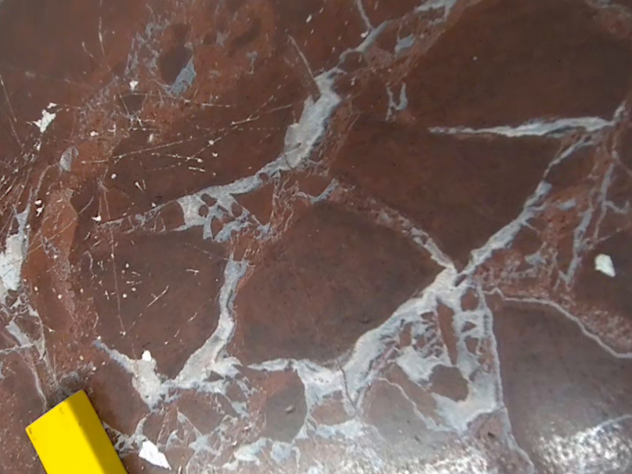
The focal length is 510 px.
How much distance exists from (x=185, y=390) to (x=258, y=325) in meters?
0.047

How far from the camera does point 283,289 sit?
0.220 m

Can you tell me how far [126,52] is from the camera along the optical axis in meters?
0.224

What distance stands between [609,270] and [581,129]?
0.155 ft

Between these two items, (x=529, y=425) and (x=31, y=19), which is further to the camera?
(x=31, y=19)

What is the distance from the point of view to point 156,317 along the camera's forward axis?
0.230 metres

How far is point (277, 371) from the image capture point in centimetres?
22.3

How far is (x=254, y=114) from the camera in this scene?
217 millimetres

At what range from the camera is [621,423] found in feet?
0.667

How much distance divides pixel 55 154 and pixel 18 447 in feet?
0.475

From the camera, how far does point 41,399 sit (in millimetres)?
243

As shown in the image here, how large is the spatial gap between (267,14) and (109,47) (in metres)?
0.078

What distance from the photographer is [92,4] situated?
225mm

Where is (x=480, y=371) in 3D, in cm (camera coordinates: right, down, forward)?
(6.0, 4.7, 21.0)

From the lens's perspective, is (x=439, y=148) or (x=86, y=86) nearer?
(x=439, y=148)

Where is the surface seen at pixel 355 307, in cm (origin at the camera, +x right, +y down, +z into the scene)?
(1.4, 2.6, 21.5)

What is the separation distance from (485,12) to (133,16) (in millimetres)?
149

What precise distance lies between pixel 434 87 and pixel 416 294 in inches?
2.96

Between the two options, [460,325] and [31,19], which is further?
[31,19]

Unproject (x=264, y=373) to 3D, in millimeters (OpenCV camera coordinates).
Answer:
(-24, 55, 224)

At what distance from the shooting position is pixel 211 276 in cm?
22.4
